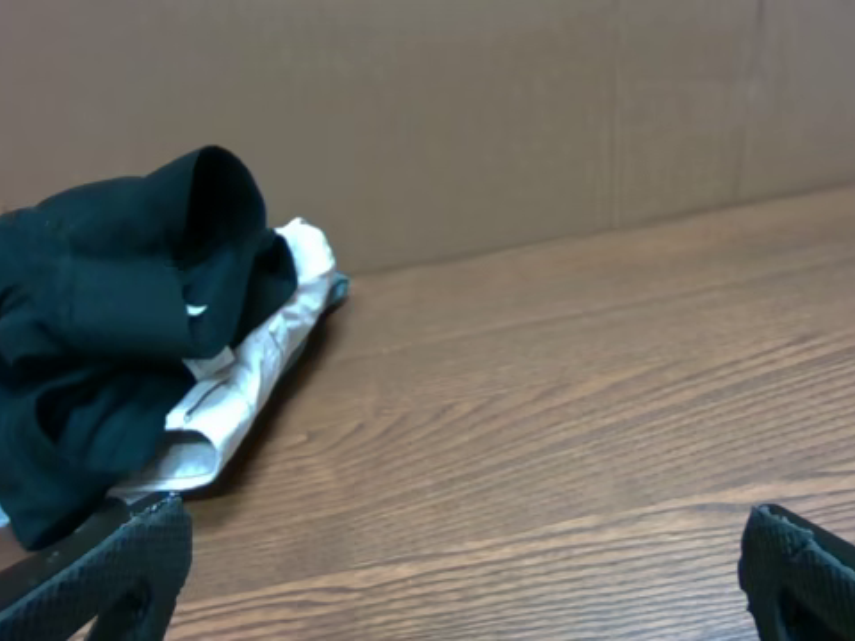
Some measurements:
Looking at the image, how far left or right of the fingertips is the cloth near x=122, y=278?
Should be 19.5cm left.

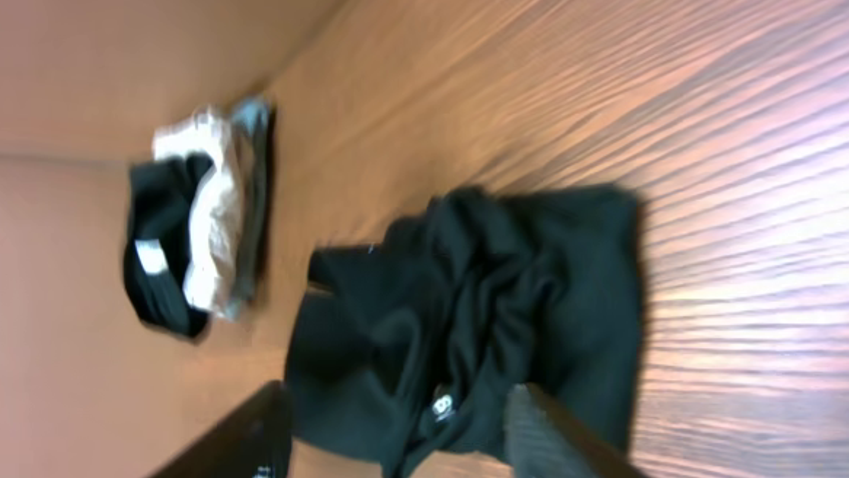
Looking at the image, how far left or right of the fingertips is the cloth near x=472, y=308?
Should be 4.1cm right.

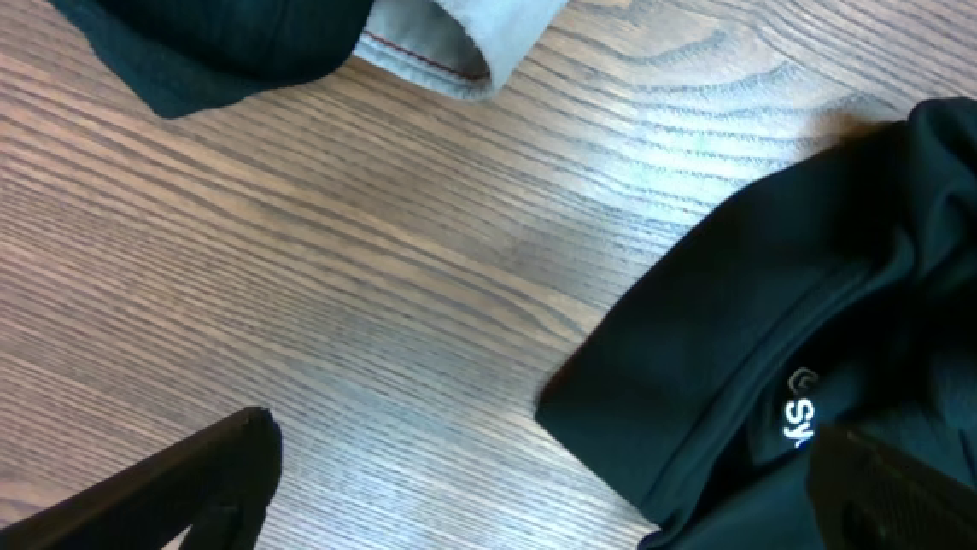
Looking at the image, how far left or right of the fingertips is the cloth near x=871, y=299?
Should be 11.5cm right.

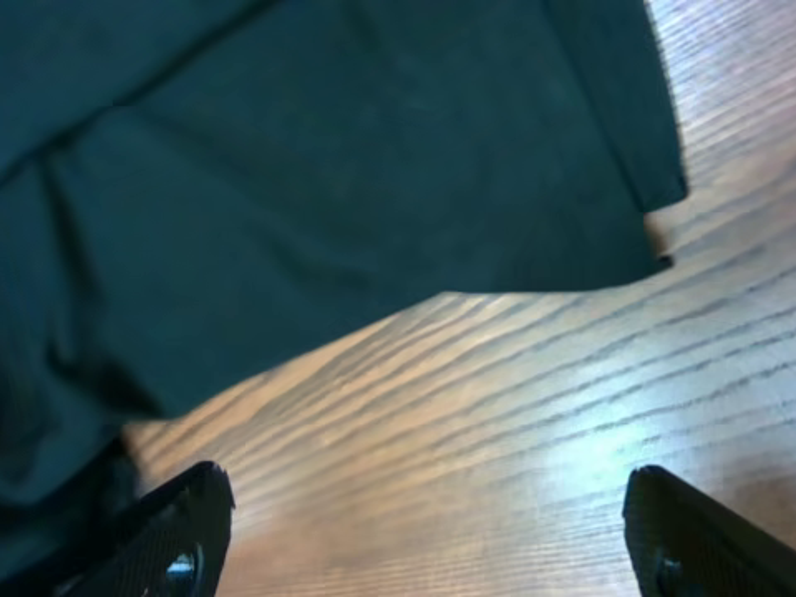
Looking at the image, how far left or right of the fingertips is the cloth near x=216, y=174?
Should be 9.5cm left.

